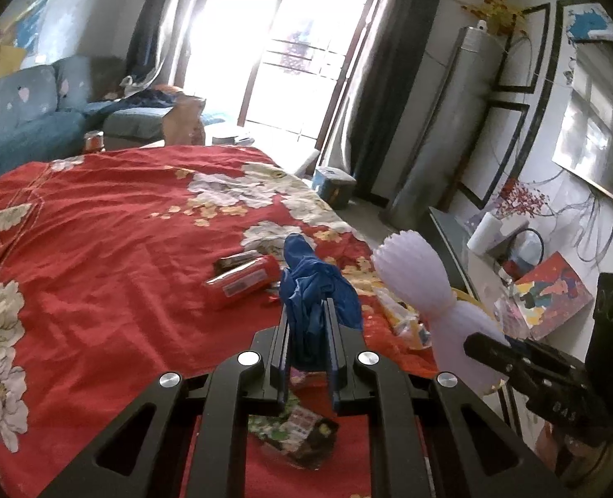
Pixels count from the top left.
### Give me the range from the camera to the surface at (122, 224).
284 mm

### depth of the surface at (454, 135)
1456 mm

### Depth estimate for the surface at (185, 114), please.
782 mm

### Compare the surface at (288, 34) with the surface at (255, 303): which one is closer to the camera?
the surface at (255, 303)

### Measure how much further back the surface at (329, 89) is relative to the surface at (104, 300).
1770 mm

